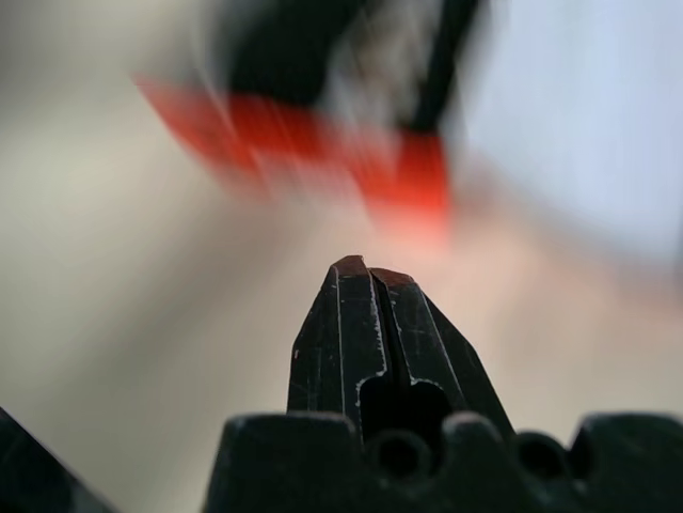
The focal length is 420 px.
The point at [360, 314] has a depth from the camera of 7 cm.
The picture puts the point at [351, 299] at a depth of 8 cm.
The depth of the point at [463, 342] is 7 cm.
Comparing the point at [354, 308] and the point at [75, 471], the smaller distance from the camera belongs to the point at [354, 308].
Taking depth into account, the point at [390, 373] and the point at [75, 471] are 24 cm apart.
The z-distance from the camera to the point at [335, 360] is 6 cm.
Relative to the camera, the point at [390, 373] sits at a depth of 6 cm.
